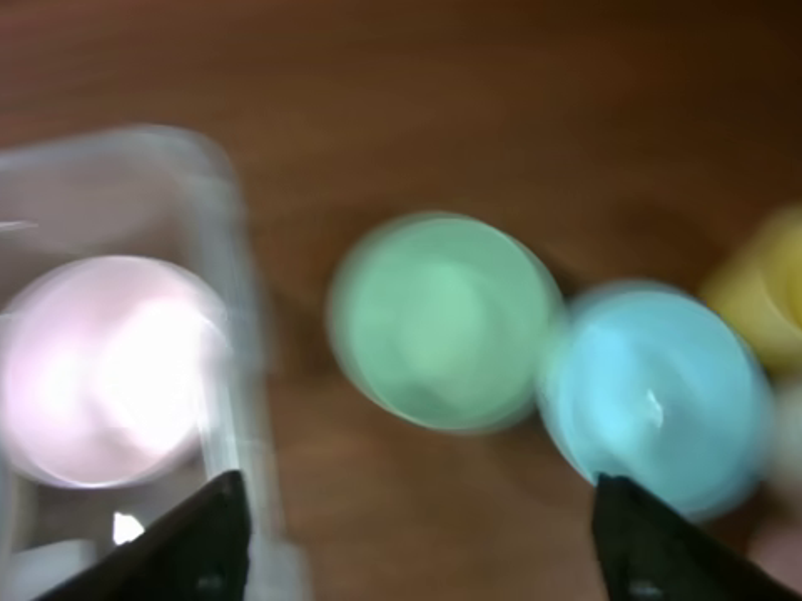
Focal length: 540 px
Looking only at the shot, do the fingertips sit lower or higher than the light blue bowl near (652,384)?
In the shot, the fingertips appear lower than the light blue bowl near (652,384).
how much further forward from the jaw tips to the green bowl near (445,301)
Still 0.244 m.
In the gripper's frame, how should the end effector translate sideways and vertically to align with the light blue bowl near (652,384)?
Aligning the claw with the light blue bowl near (652,384) in the gripper frame takes 0.136 m to the right and 0.119 m down.
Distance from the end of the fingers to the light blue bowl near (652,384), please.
Roughly 0.282 m.
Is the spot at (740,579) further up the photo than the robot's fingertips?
No.
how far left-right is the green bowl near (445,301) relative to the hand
Roughly 0.005 m to the right for the green bowl near (445,301).
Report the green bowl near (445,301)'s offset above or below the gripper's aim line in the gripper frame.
The up/down move of the end effector in its own frame that lines it up with the green bowl near (445,301) is 0.075 m down.
